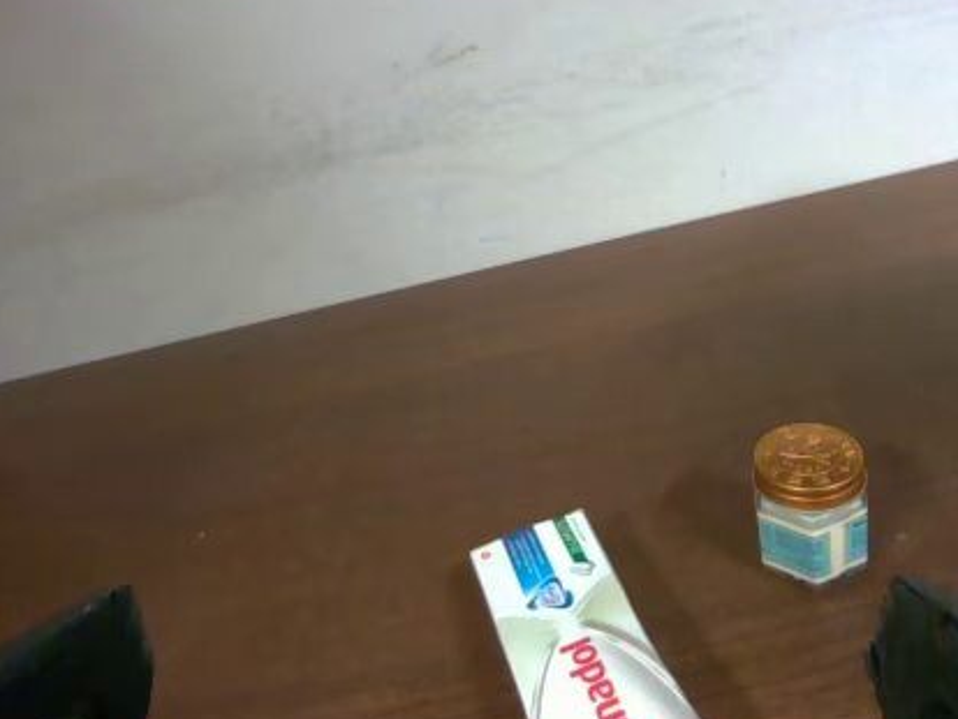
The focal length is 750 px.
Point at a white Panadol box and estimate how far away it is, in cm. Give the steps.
Position in the image: (612, 715)
Edges: (518, 693), (647, 636)
Span in pixels = √((647 − 518)² + (693 − 636)²) = 141 px
Actual span ≈ 4.8 cm
Distance = focal length × actual span ÷ span in pixels = 750 × 4.8 ÷ 141 = 25.5 cm
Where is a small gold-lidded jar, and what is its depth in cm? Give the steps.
Position in the image: (806, 456)
Edges: (811, 424), (811, 583)
Span in pixels = 583 − 424 = 159 px
Actual span ≈ 6.1 cm
Distance = focal length × actual span ÷ span in pixels = 750 × 6.1 ÷ 159 = 28.8 cm
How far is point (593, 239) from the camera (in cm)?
63.0
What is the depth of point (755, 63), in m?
0.562
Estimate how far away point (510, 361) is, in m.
0.498
